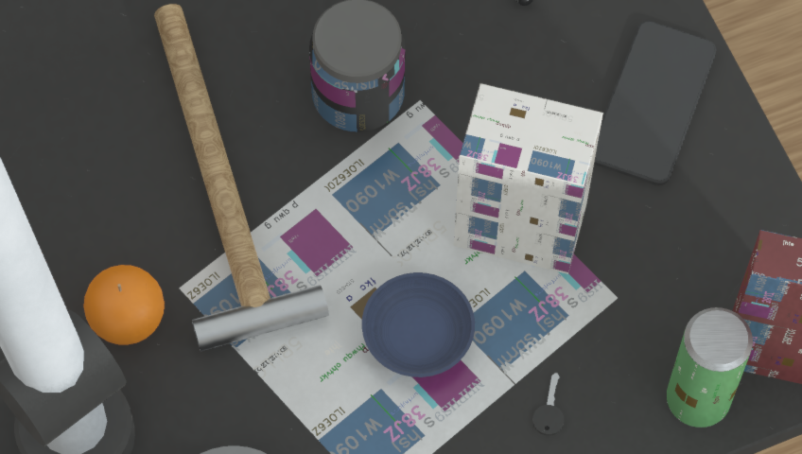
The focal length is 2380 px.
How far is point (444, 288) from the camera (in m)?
1.975
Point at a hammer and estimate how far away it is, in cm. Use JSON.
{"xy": [227, 208], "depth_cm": 199.4}
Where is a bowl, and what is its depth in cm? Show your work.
Location: (418, 324)
Edges: (362, 324), (474, 324)
Size in pixels = 474 - 362 = 112 px
Physical size ≈ 9.2 cm
Depth = focal length * physical size / size in pixels = 2380 * 9.2 / 112 = 195.5 cm
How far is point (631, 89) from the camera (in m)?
2.064
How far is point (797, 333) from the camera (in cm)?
187.0
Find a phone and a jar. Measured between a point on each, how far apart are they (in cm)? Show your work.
Phone: pixel (653, 102), depth ≈ 205.9 cm
Jar: pixel (357, 65), depth ≈ 196.6 cm
Difference across the image ≈ 25.6 cm
Depth difference = 205.9 - 196.6 = 9.3 cm
Straight-line distance = sqrt(difference across the image^2 + depth difference^2) = sqrt(25.6^2 + 9.3^2) = 27.2 cm
